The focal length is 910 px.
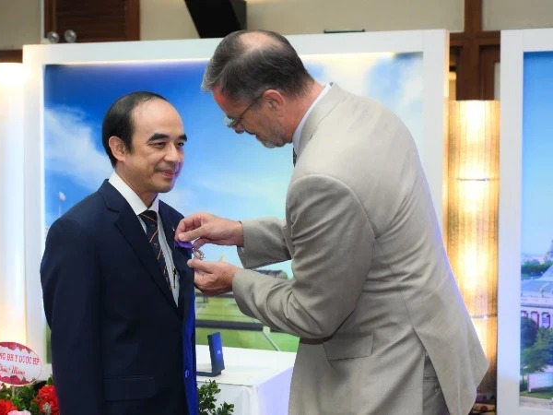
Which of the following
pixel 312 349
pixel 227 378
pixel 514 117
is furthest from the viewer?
pixel 514 117

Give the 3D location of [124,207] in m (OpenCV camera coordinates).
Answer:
(-0.36, 0.00, 2.17)

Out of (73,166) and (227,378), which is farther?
(73,166)

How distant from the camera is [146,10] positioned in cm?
751

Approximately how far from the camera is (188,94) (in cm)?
504

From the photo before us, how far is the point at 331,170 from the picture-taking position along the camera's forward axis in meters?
1.69

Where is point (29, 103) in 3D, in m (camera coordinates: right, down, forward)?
(-1.39, -0.58, 5.08)

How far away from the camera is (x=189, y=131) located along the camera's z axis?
506 cm

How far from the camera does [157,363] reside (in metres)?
2.12

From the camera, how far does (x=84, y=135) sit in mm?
5132

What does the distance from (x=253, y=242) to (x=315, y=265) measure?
1.57 feet

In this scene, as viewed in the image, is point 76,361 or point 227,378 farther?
point 227,378

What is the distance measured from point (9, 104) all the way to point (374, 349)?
370 centimetres

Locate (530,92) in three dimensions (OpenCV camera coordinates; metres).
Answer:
(1.26, -0.57, 4.57)

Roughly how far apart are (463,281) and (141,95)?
288 cm

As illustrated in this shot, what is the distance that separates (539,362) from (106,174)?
8.32 ft

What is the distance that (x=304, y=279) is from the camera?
5.77 feet

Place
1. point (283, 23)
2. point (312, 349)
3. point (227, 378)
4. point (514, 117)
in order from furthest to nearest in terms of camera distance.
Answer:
point (283, 23) > point (514, 117) > point (227, 378) > point (312, 349)

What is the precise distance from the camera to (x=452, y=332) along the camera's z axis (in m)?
1.83

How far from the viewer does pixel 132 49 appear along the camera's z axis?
196 inches

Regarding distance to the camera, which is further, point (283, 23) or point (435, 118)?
point (283, 23)

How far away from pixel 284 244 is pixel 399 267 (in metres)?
0.46

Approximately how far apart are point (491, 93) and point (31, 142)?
11.4 ft
